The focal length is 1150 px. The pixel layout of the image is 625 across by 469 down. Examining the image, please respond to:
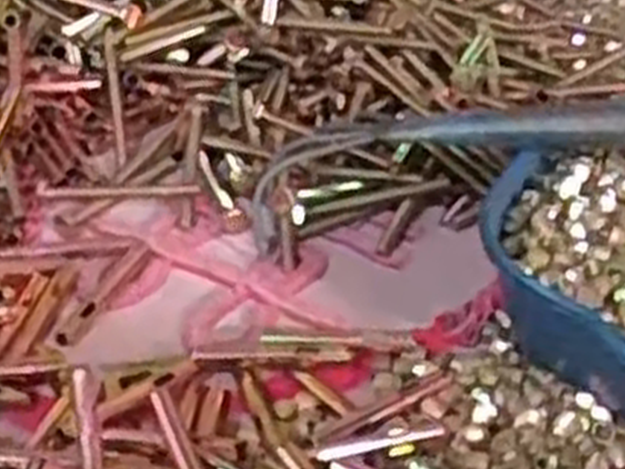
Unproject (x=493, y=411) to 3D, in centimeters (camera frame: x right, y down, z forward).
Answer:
(9.0, 8.8, 56.8)

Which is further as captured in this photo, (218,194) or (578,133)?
(218,194)

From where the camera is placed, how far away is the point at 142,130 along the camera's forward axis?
0.831 metres

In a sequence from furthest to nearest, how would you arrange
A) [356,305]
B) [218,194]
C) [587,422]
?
[218,194]
[356,305]
[587,422]

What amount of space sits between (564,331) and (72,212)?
1.074 feet

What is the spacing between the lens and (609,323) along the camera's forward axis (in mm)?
555

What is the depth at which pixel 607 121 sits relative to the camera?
60.1 cm

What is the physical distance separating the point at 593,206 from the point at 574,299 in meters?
0.067

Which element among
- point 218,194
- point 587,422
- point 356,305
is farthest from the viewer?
point 218,194

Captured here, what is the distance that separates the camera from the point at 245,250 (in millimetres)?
705

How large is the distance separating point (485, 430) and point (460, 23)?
0.392 m

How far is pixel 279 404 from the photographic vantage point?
1.986 feet

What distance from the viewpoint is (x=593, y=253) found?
1.946 feet

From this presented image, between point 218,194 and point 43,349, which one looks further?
point 218,194

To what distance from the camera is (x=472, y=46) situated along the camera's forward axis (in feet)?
2.636

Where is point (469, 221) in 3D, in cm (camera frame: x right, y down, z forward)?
(10.1, -0.8, 73.6)

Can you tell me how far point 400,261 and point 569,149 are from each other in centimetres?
13.4

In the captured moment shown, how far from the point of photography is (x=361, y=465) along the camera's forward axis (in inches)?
20.60

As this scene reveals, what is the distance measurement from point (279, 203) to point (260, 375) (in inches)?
5.94

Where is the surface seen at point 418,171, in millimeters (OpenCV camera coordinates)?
(69, -41, 746)

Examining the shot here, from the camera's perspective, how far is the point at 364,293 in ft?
2.243

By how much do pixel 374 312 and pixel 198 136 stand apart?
187 millimetres

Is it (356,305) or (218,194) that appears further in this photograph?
(218,194)
